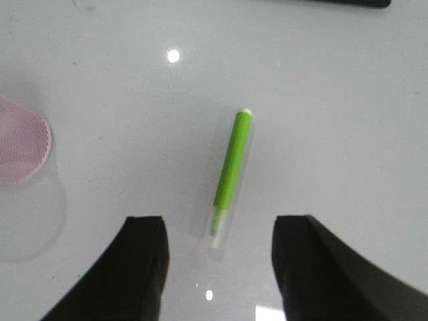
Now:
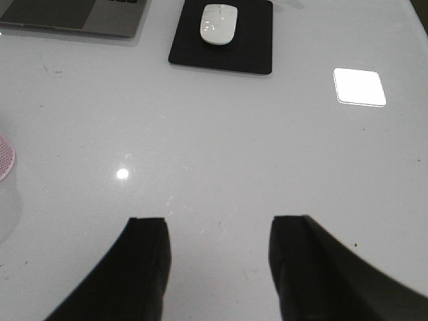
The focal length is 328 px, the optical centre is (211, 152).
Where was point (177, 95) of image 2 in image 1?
[248, 47]
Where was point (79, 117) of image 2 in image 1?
[121, 81]
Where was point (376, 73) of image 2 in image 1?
out of view
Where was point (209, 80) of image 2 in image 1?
[294, 19]
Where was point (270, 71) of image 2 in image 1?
[388, 3]
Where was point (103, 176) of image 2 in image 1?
[156, 170]
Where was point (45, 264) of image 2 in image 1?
hidden
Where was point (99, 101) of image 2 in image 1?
[145, 57]
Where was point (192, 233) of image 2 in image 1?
[263, 255]
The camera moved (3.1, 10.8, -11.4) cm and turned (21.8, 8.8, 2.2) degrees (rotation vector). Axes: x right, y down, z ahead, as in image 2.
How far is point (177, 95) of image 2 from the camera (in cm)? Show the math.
In image 1: (248, 47)
Lens distortion: small
Without the rotation = (248, 47) rotated by (-21.8, -8.8, -2.2) degrees = (195, 175)
Parallax in y = 175 - 95 = 80 px
Pixels from centre = 175 - 152 = 23 px
Depth = (focal length * move down - pixels from centre * move ahead) / parallax = (328 * 10.8 - 23 * (-11.4)) / 80 = (3542.4 - (-262.2)) / 80 = 3804.6 / 80 = 47.6 cm
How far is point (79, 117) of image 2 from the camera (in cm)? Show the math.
In image 1: (121, 81)
Lens distortion: small
Without the rotation = (121, 81) rotated by (-21.8, -8.8, -2.2) degrees = (64, 212)
Parallax in y = 212 - 117 = 95 px
Pixels from centre = 212 - 152 = 60 px
Depth = (focal length * move down - pixels from centre * move ahead) / parallax = (328 * 10.8 - 60 * (-11.4)) / 95 = (3542.4 - (-684)) / 95 = 4226.4 / 95 = 44.5 cm
